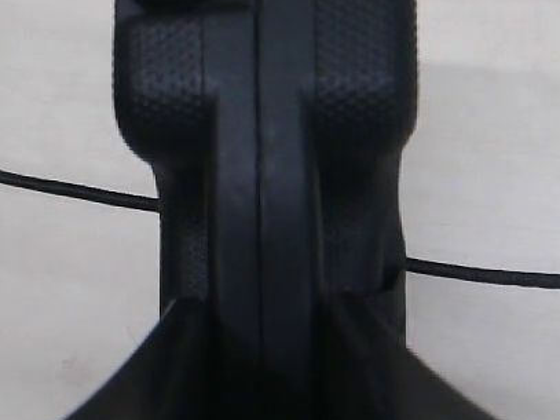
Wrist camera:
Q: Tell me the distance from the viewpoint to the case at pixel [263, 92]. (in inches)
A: 4.1 in
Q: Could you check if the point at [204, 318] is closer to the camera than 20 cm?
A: Yes
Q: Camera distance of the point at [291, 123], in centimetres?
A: 10.4 cm
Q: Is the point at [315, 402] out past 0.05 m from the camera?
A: Yes
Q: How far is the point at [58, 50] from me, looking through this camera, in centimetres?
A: 36.0 cm
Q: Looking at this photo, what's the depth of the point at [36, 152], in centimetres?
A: 35.6 cm
